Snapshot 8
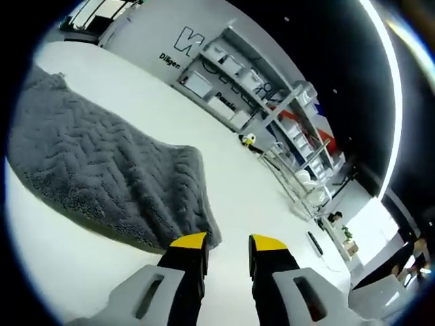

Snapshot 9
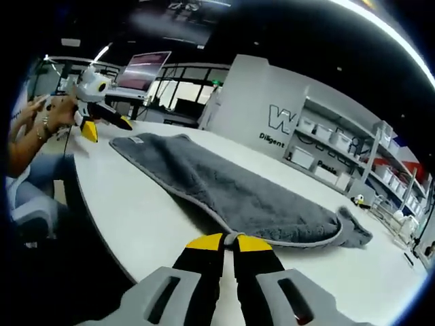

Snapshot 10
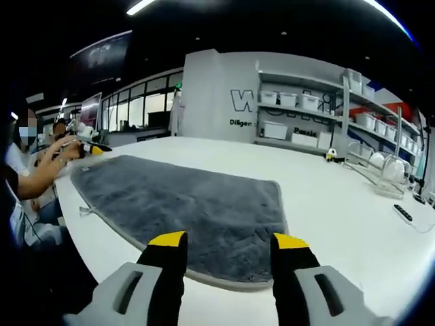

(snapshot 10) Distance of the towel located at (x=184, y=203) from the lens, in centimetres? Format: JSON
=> {"result_cm": 26.8}
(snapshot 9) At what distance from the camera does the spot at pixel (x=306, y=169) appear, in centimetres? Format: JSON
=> {"result_cm": 205.8}
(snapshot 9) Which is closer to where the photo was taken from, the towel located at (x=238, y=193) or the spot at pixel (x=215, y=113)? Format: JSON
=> {"result": "towel located at (x=238, y=193)"}
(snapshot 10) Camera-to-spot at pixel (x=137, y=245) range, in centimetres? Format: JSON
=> {"result_cm": 15.5}
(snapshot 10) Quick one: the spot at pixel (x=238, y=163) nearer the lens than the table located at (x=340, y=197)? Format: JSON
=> {"result": false}
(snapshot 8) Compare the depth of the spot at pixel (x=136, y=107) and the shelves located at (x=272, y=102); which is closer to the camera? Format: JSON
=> {"result": "spot at pixel (x=136, y=107)"}
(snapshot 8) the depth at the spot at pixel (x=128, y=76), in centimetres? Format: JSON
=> {"result_cm": 35.8}
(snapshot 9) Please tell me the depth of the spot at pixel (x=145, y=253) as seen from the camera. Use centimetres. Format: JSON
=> {"result_cm": 9.1}
